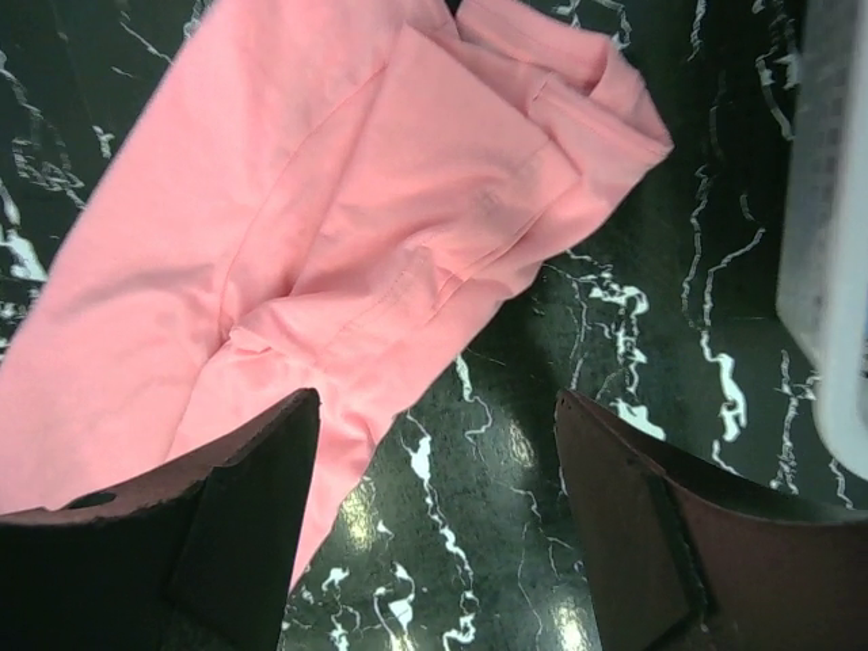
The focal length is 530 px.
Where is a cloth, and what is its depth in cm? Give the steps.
Position in the image: (345, 175)
Edges: (136, 129), (429, 384)
Size in pixels = √((429 - 136)² + (384 - 129)²) = 388 px
Actual size ≈ 20.1 cm
Depth = focal length · actual size / size in pixels = 530 · 20.1 / 388 = 27.5 cm
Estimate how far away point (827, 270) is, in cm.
17.9
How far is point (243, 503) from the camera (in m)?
0.093
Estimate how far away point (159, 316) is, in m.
0.293
